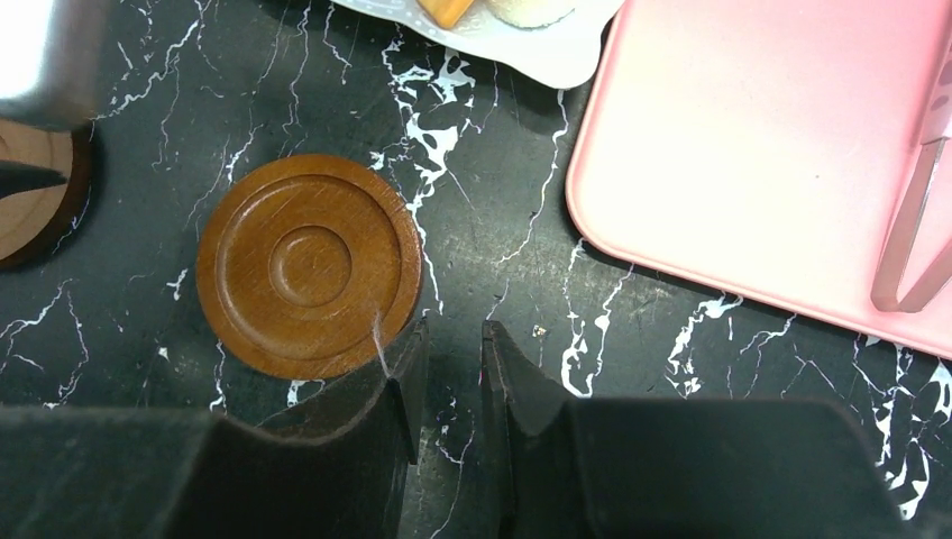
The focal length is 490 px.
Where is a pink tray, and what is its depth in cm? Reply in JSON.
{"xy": [748, 146], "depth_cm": 24.6}
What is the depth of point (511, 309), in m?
0.242
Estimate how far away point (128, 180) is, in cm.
25.0
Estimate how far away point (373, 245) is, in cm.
23.8
